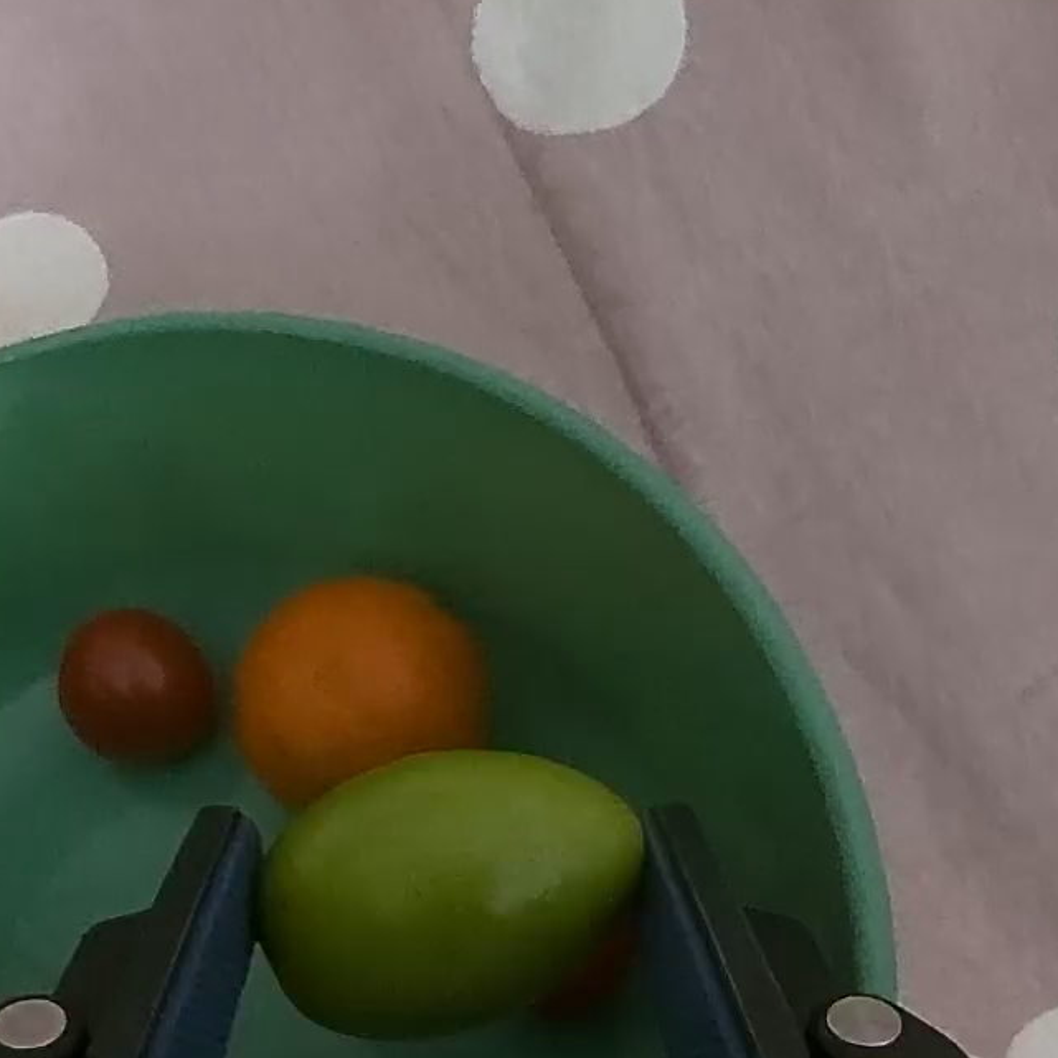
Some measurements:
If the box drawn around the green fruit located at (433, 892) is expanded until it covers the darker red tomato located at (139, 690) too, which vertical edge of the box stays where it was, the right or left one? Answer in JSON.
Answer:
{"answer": "right"}
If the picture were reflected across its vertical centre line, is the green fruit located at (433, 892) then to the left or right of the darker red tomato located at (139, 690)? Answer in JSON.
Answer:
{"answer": "left"}
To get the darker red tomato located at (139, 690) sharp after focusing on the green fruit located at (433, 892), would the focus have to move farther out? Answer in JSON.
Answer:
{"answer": "yes"}
